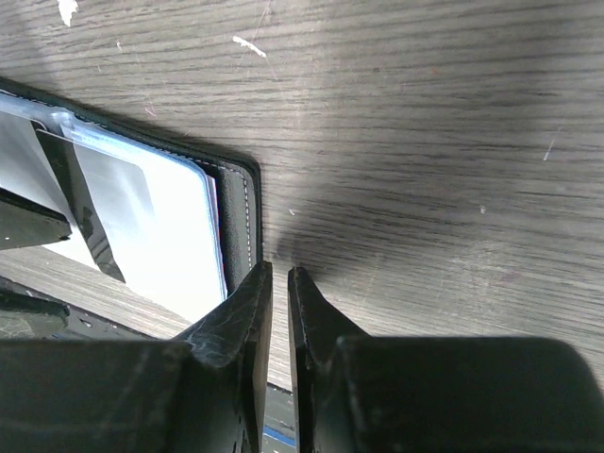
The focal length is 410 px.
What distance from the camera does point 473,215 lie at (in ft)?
0.341

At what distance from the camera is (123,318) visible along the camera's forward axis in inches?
10.71

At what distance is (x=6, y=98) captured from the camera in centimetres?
15.3

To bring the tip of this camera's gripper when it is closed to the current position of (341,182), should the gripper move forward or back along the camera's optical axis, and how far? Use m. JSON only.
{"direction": "back", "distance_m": 0.033}

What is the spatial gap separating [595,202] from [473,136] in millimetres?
29

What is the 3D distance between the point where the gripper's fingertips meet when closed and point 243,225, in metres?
0.024

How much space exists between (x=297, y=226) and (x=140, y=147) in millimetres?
58

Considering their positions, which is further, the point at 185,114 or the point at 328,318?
the point at 185,114

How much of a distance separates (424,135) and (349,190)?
0.027 metres

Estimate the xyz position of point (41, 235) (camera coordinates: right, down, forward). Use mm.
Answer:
(-121, 4, 184)

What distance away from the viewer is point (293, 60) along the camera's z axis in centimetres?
9.9

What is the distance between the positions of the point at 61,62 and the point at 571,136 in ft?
0.501

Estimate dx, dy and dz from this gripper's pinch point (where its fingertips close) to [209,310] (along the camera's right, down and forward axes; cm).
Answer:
(-3.4, 2.0, 3.4)

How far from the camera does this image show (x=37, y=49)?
0.457 feet

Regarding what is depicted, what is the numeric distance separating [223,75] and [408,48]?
5.1 centimetres

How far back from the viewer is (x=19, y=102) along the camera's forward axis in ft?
0.492

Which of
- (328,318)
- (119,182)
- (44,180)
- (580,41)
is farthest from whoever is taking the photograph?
(44,180)

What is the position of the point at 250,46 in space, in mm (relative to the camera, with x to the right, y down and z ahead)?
(-13, -45, 102)

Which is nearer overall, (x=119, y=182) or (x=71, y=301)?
(x=119, y=182)

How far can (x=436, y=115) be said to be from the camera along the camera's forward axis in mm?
92

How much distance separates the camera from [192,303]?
187 millimetres

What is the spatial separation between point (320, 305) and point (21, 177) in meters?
0.163

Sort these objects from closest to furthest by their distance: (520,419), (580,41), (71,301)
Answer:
(520,419) < (580,41) < (71,301)

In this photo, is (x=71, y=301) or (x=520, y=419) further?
(x=71, y=301)

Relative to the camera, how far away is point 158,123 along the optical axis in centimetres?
13.5

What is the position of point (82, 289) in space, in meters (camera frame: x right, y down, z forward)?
(-0.152, 0.043, 0.275)

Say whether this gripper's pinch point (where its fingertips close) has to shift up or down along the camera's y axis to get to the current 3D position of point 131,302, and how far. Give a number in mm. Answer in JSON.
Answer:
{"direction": "down", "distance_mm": 29}
